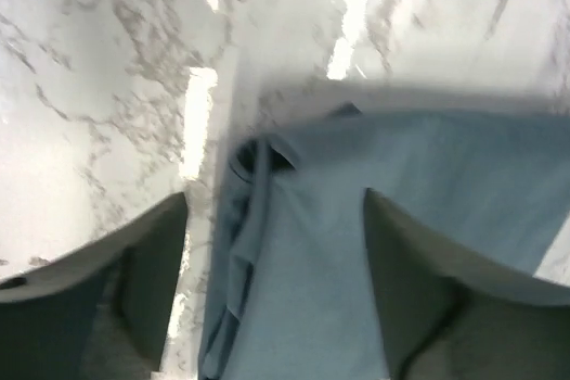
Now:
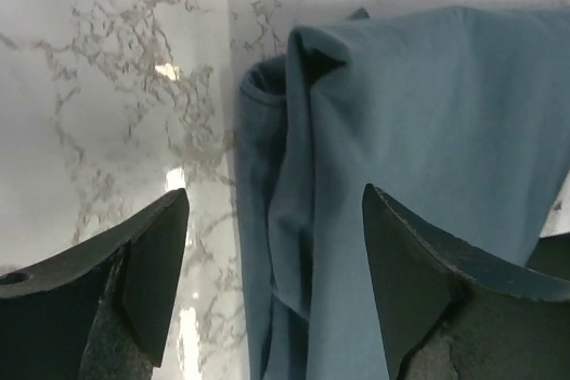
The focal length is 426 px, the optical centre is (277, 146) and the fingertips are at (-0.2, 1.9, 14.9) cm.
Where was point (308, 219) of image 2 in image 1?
[253, 262]
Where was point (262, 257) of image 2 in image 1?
[223, 275]
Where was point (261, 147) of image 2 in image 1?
[235, 203]
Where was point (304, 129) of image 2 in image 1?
[262, 204]
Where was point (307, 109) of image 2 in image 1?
[266, 190]
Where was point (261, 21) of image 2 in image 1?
[264, 111]
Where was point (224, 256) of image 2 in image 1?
[199, 270]
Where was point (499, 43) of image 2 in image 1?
[454, 149]
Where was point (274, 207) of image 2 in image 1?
[234, 247]
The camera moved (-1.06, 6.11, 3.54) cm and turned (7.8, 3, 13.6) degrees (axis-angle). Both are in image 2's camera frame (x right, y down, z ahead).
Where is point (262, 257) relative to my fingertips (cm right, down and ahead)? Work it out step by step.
Match in image 1: (223, 275)
Lens distortion: small
Without the rotation = (223, 275) rotated by (-7.8, -3, -13.6) degrees = (238, 355)
Disparity in y = 355 - 257 = 98 px
Pixels from centre = 355 - 146 = 209 px
Depth = (focal length * move down - pixels from centre * move ahead) / disparity = (426 * 6.11 - 209 * 3.54) / 98 = (2602.86 - 739.86) / 98 = 1863 / 98 = 19.0 cm
Right of the camera = (x - centre x) * depth / focal length = (262 - 277) * 19.0 / 426 = -0.7 cm
Down from the camera = (y - centre y) * depth / focal length = (257 - 146) * 19.0 / 426 = 5.0 cm
Offset = (right, down, depth) - fingertips = (-0.7, 5.0, 19.0) - (-0.2, 1.9, 14.9) = (-0.5, 3.1, 4.1) cm
Between the fingers? no
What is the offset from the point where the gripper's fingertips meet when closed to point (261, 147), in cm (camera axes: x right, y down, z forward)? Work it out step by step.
Match in image 1: (235, 203)
Lens distortion: small
Without the rotation = (235, 203) rotated by (-7.8, -3, -13.6) degrees = (233, 275)
Disparity in y = 275 - 147 = 128 px
Pixels from centre = 275 - 146 = 129 px
Depth = (focal length * move down - pixels from centre * move ahead) / disparity = (426 * 6.11 - 129 * 3.54) / 128 = (2602.86 - 456.66) / 128 = 2146.2 / 128 = 16.8 cm
Right of the camera = (x - centre x) * depth / focal length = (261 - 277) * 16.8 / 426 = -0.6 cm
Down from the camera = (y - centre y) * depth / focal length = (147 - 146) * 16.8 / 426 = 0.0 cm
Offset = (right, down, depth) - fingertips = (-0.6, 0.0, 16.8) - (-0.2, 1.9, 14.9) = (-0.4, -1.9, 1.9) cm
Between the fingers? no
